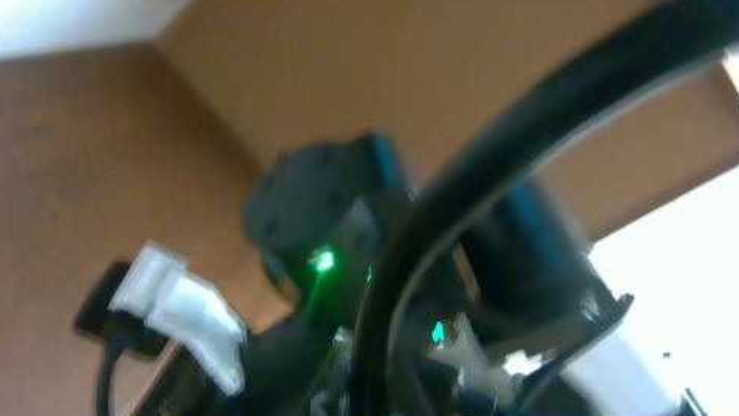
1. Which is the far one, the spot at pixel [126, 82] or the spot at pixel [370, 248]?
spot at pixel [126, 82]
2. How far apart, point to point, are the spot at pixel [126, 82] and the spot at pixel [28, 265] in centimetres?
39.4
3. What's the depth to the spot at pixel [429, 87] in centimetres?
92.4
4. Which one's nearer, the spot at pixel [28, 265] or the spot at pixel [76, 186]?
spot at pixel [28, 265]
